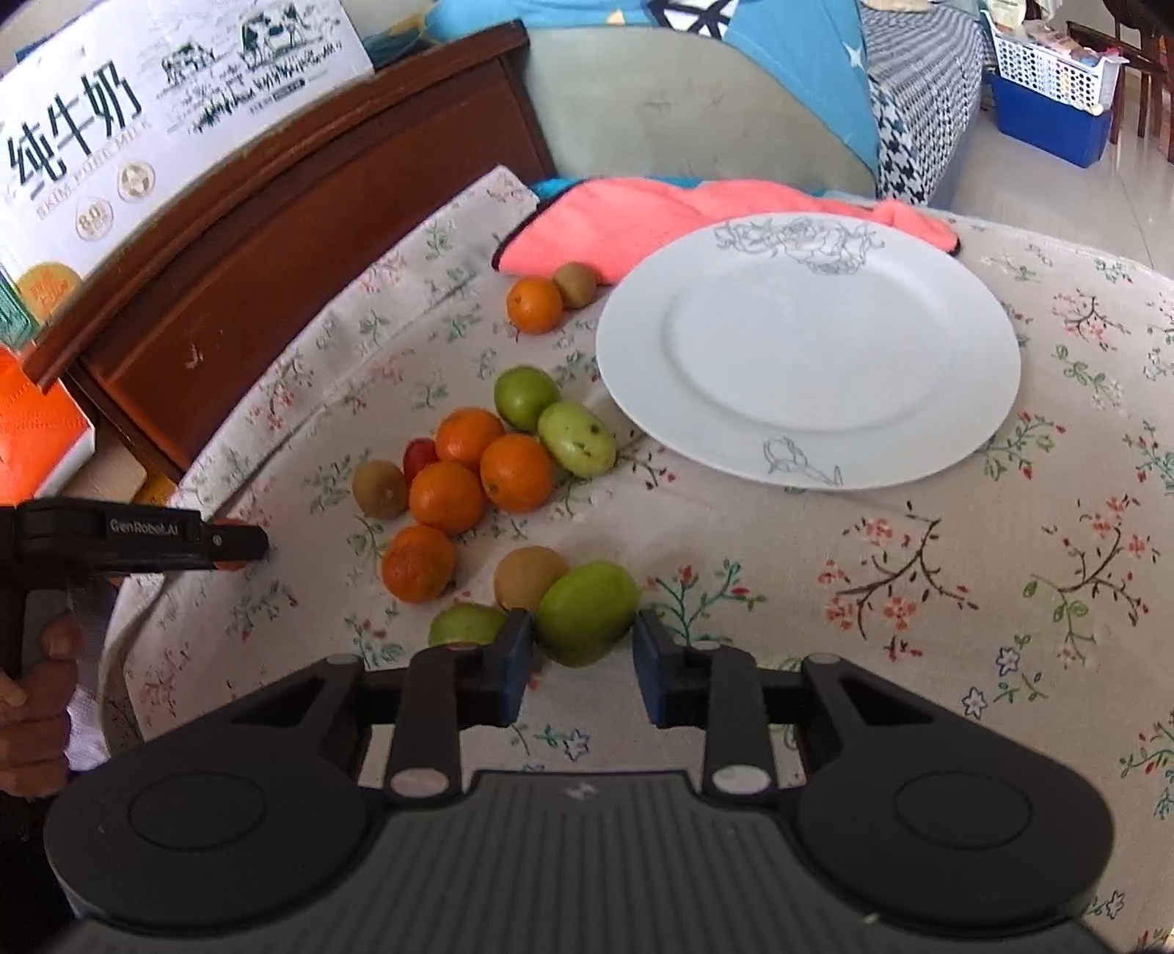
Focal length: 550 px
(1) Suppose the image is mirrored so that its top and bottom trade places. Is the white plate @ x=821, y=352 then on the left or right side?
Solution: right
(2) Would taping a card over the left half of the image leave the brown fruit @ x=381, y=485 mostly uncovered?
Solution: no
(3) Swinging the camera left or right would put the brown fruit @ x=381, y=485 farther from the centre of view. Which is it?
Solution: right
